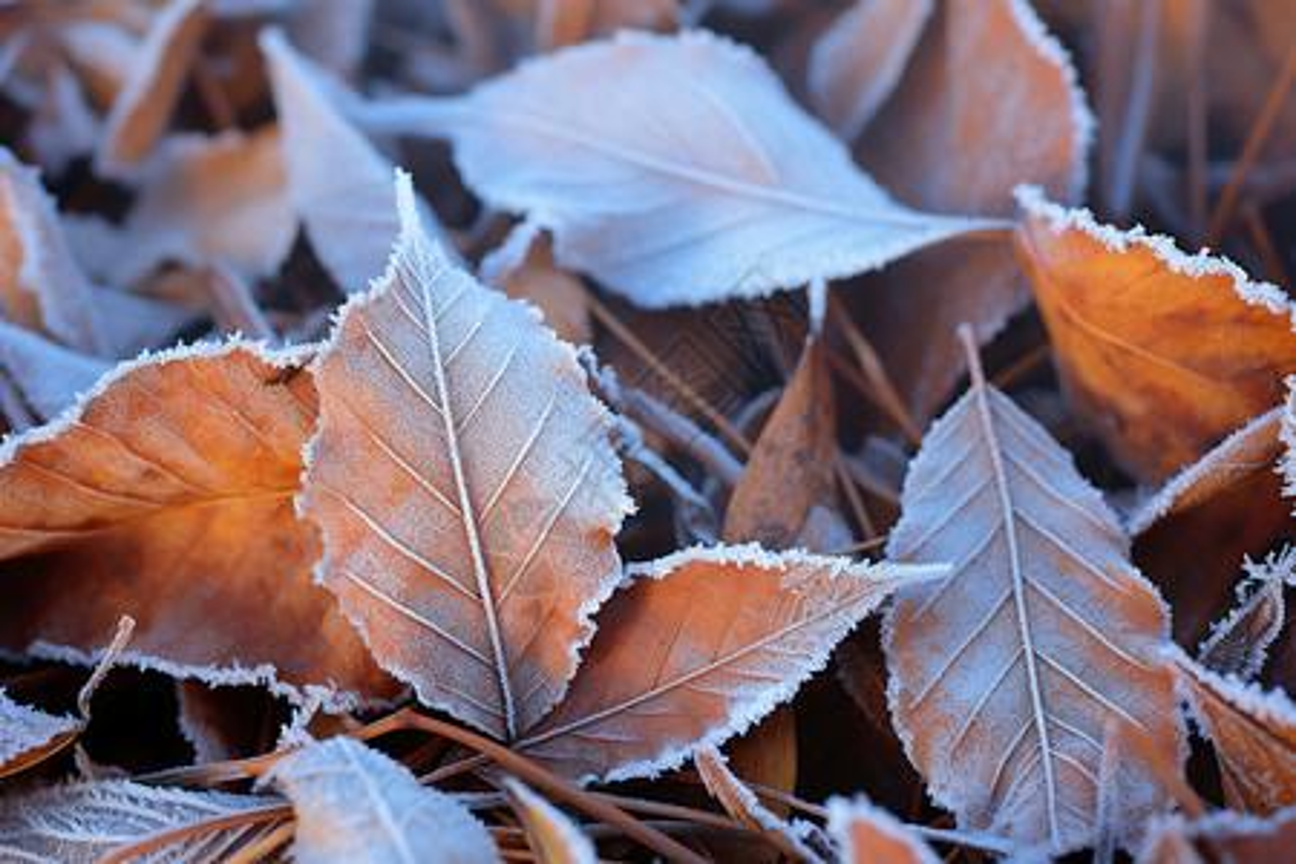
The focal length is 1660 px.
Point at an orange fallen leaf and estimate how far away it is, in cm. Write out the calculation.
Pixel: (465, 488)
Edges: (401, 182), (511, 735)
Apparent size = √((511 − 401)² + (735 − 182)²) = 564 px
Actual size ≈ 6.7 cm
Distance from the camera = focal length × actual size ÷ apparent size = 1660 × 6.7 ÷ 564 = 19.7 cm
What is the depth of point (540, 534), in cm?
19.8
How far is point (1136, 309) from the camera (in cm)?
21.2
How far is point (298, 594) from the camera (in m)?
0.210
